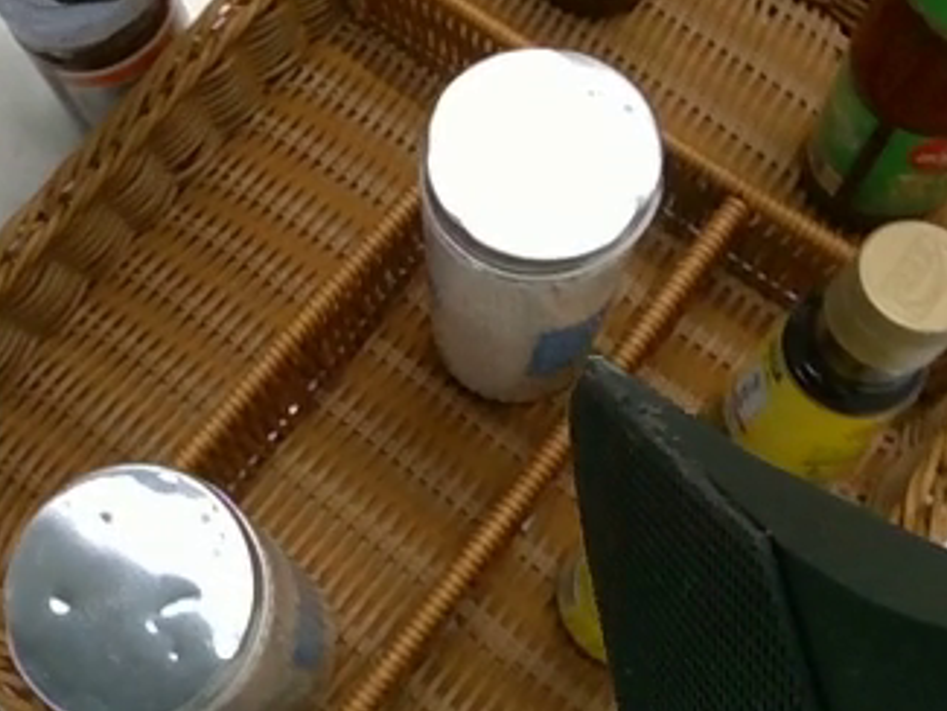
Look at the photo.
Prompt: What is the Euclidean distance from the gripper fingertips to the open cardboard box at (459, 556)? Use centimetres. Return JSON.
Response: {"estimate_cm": null}

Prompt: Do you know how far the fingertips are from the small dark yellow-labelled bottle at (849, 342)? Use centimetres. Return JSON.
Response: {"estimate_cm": 17.9}

